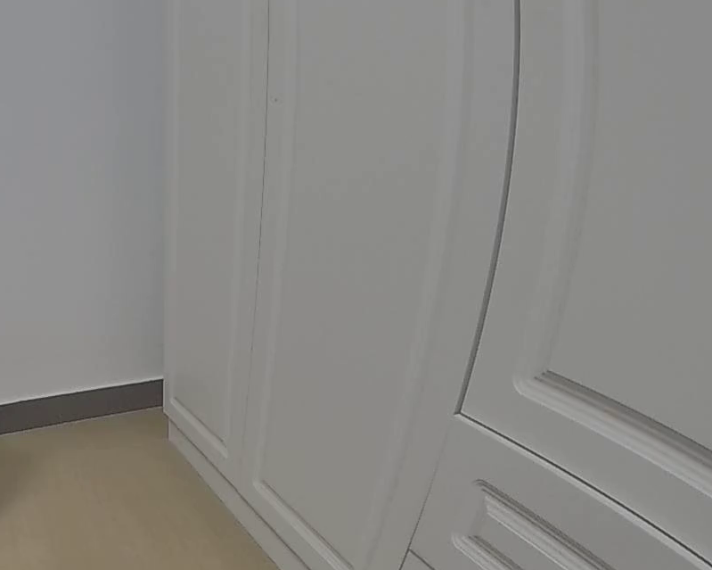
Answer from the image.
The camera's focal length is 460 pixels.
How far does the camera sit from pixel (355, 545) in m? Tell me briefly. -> Close to 0.599 meters.
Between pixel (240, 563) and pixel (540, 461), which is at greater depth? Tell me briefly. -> Looks like pixel (240, 563).
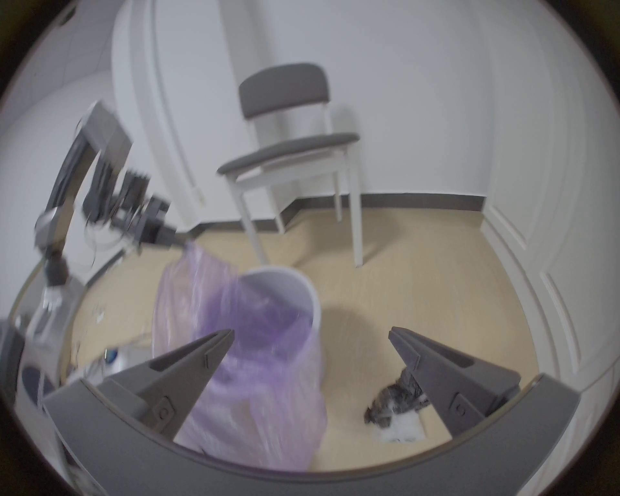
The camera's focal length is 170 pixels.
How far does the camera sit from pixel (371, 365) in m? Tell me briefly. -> Close to 0.333 meters.
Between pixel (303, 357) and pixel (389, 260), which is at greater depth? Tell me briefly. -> Looks like pixel (389, 260).
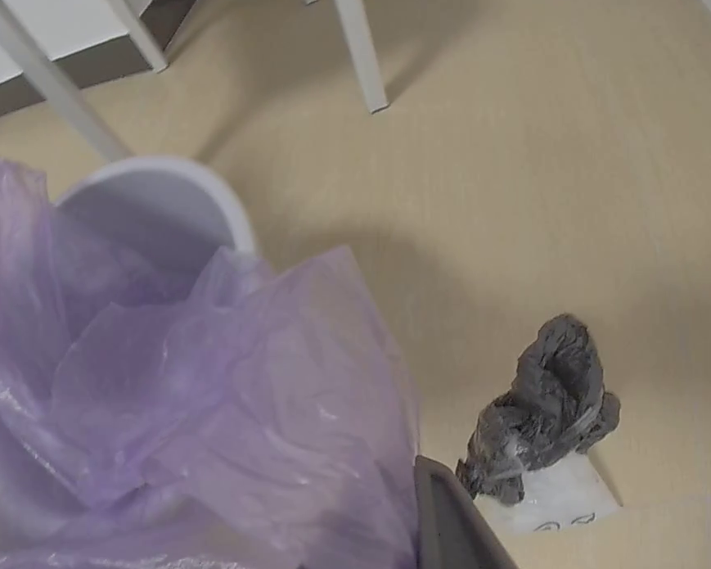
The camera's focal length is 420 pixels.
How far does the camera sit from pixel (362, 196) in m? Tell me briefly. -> Close to 0.501 meters.
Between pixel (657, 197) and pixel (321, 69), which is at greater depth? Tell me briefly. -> Looks like pixel (321, 69).
